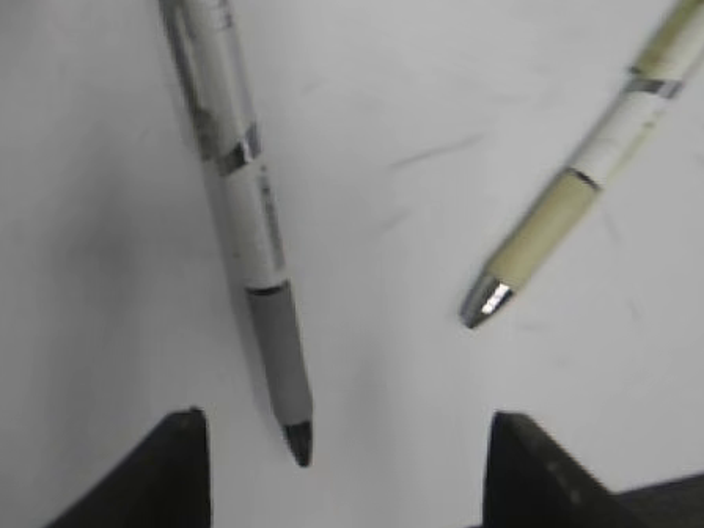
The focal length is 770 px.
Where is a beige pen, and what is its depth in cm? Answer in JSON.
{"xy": [605, 140], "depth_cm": 23.4}
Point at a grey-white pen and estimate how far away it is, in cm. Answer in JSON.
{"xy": [238, 195], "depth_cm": 19.8}
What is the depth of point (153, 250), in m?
0.195
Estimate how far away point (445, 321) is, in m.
0.230
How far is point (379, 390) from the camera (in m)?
0.228
